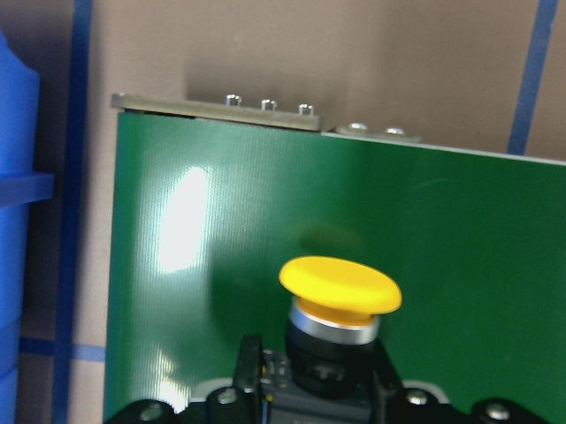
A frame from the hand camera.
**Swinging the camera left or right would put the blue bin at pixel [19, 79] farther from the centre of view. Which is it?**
right

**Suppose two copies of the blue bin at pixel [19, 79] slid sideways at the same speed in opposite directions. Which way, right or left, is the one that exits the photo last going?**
right

